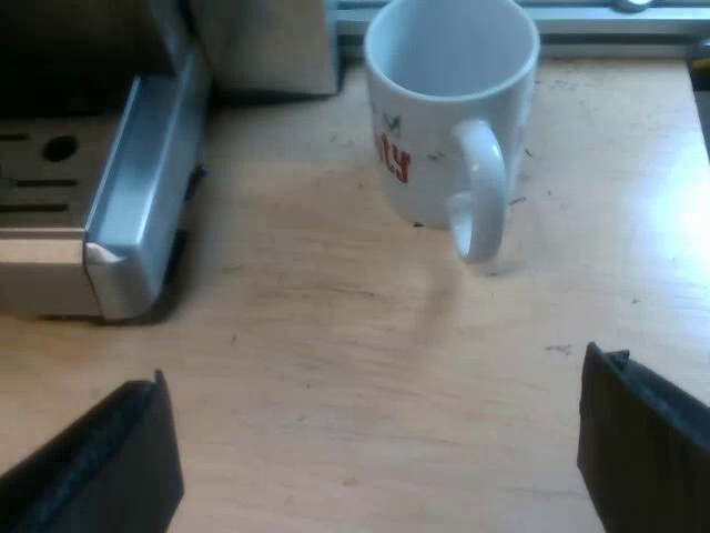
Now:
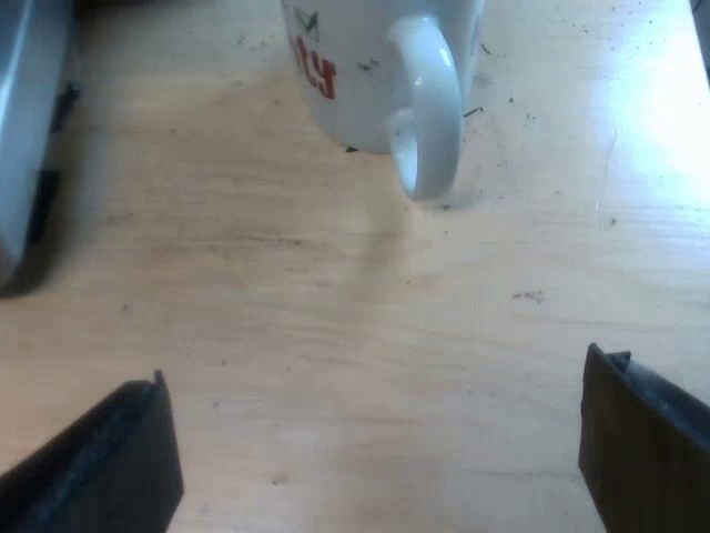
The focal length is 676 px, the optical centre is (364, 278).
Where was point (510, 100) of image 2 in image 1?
[548, 193]
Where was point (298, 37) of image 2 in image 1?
[383, 134]
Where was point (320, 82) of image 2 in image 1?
[397, 169]
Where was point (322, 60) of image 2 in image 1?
[400, 152]
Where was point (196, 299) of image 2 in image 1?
[289, 335]
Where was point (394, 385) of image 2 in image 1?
[445, 413]
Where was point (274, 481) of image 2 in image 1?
[344, 483]
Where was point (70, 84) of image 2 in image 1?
[199, 166]
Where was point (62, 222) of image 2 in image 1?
[187, 271]
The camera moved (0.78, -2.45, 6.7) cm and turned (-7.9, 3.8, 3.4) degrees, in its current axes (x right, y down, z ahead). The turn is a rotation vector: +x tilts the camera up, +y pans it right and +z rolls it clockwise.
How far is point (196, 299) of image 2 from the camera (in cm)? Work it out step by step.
Match in image 1: (289, 335)
Lens distortion: small
Without the rotation = (289, 335) rotated by (7.9, -3.8, -3.4) degrees = (244, 247)
Parallax in y = 247 - 299 = -52 px
Pixels from centre = 247 - 278 = -31 px
Depth = (focal length * move down - pixels from centre * move ahead) / parallax = (676 * (-2.45) - (-31) * 6.7) / (-52) = (-1656.2 - (-207.7)) / (-52) = -1448.5 / (-52) = 27.9 cm
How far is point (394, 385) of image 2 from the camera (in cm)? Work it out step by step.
Match in image 1: (445, 413)
Lens distortion: small
Without the rotation = (445, 413) rotated by (7.9, -3.8, -3.4) degrees = (404, 314)
Parallax in y = 314 - 385 = -71 px
Pixels from centre = 314 - 278 = 36 px
Depth = (focal length * move down - pixels from centre * move ahead) / parallax = (676 * (-2.45) - 36 * 6.7) / (-71) = (-1656.2 - 241.2) / (-71) = -1897.4 / (-71) = 26.7 cm
